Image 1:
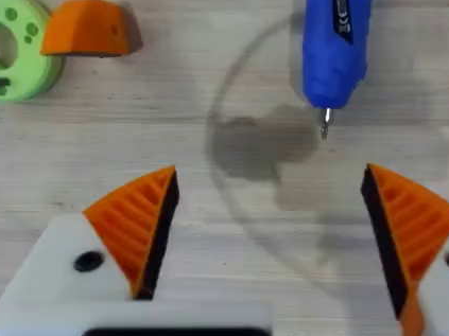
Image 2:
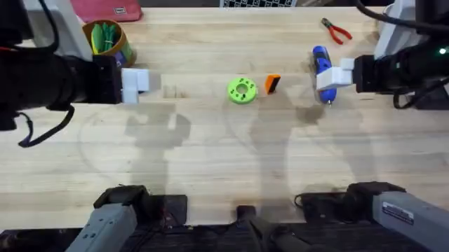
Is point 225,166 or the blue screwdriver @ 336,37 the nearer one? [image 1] blue screwdriver @ 336,37
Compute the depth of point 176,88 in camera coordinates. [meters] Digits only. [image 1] 0.330
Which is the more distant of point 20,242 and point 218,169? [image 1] point 20,242
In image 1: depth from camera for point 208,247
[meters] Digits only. 0.363
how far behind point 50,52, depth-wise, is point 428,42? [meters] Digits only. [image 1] 0.039
